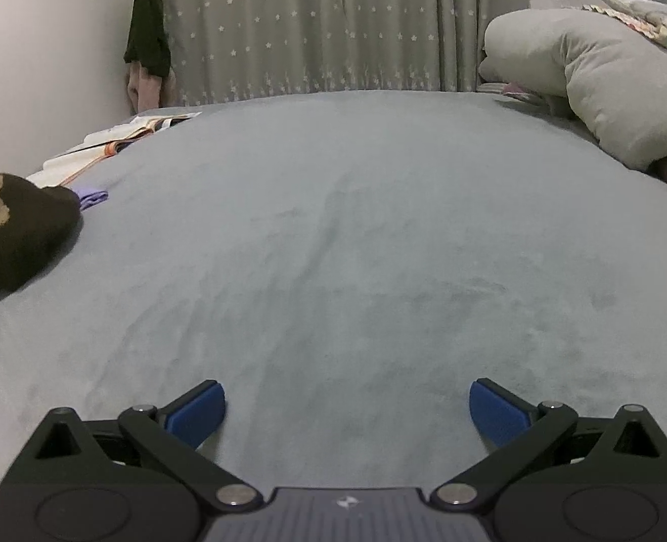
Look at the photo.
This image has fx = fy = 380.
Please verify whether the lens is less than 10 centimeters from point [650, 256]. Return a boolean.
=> False
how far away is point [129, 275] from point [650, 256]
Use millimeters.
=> The estimated distance from point [129, 275] to point [650, 256] is 400 millimeters.
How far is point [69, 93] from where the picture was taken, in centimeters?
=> Looking through the camera, point [69, 93] is about 154.4 centimeters away.
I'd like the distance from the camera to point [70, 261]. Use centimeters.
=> The distance between the lens and point [70, 261] is 28.7 centimeters.
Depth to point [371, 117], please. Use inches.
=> The distance between the lens and point [371, 117] is 27.3 inches.
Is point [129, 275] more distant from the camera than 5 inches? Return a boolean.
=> True
